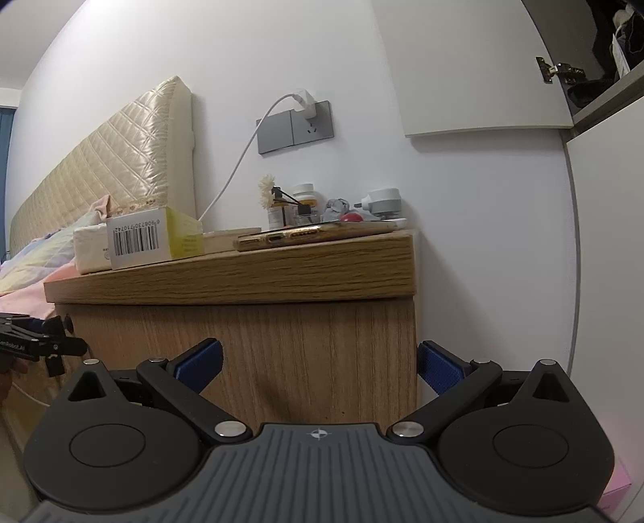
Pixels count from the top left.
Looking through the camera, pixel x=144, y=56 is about 28.1 inches away.
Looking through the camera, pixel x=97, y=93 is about 31.9 inches away.
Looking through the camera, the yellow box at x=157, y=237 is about 7.6 inches away.
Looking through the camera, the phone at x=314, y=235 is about 5.9 inches away.
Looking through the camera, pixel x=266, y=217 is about 25.5 inches away.
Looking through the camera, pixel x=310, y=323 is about 5.7 inches away.
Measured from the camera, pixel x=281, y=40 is 22.4 inches away.
